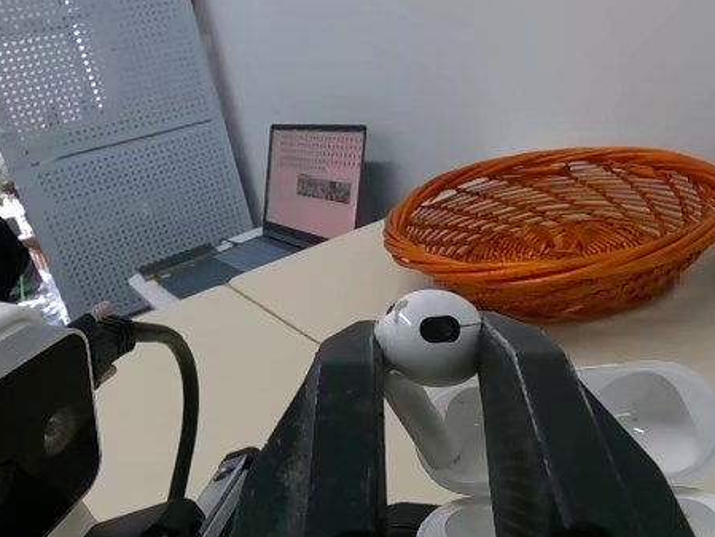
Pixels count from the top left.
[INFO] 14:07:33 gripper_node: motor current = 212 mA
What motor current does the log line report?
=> The log line reports a motor current of 212 mA.
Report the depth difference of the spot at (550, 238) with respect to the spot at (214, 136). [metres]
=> -0.920 m
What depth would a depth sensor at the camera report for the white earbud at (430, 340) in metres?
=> 0.096 m
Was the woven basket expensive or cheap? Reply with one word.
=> Unknown
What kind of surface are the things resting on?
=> A pale cream tabletop
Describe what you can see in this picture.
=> Dark gripper fingers hold a white earbud above a pale table, with white plastic containers just beyond them. An orange-brown woven basket sits on the right, and an open laptop is further back near a plain wall. A perforated panel leans at the left, and a device with a black cable is in the near left corner.
